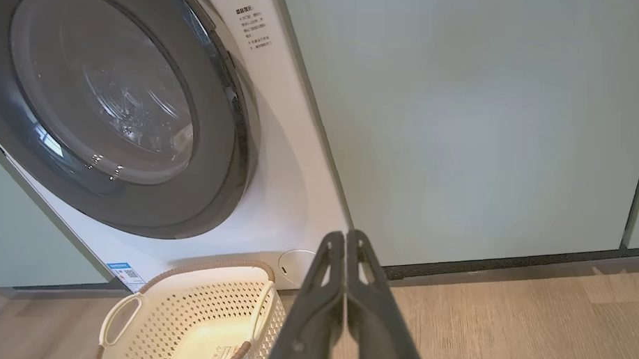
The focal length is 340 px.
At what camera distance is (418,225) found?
21.14 inches

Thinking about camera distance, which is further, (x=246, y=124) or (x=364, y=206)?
(x=364, y=206)

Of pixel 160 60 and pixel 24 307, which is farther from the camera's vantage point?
pixel 24 307

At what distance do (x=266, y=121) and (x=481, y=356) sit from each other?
489 millimetres

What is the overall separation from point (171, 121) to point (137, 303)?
0.367 meters

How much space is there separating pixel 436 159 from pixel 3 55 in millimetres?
650

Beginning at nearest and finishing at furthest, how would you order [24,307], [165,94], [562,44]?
1. [562,44]
2. [165,94]
3. [24,307]

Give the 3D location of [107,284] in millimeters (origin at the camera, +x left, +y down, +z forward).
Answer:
(541, 268, 874)

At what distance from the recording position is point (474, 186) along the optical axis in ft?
1.561

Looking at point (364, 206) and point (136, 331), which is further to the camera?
point (136, 331)

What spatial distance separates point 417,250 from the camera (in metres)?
0.571

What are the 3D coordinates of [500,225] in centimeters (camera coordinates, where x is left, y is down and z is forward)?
(-28.4, 7.3, 50.7)

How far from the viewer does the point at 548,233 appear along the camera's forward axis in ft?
1.636

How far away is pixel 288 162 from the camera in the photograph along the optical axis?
1.693 ft

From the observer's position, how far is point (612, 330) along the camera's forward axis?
1.541 ft

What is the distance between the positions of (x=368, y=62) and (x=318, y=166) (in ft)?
0.554

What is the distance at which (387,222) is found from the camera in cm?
54.6

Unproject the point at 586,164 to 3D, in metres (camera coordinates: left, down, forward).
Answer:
(-0.360, -0.021, 0.425)

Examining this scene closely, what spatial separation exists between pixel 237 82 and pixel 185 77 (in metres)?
0.072

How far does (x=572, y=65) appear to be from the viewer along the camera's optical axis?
1.197ft

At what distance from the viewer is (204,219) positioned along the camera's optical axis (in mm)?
570

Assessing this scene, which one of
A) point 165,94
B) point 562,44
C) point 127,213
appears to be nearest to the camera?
point 562,44

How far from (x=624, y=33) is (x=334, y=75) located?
1.073 ft
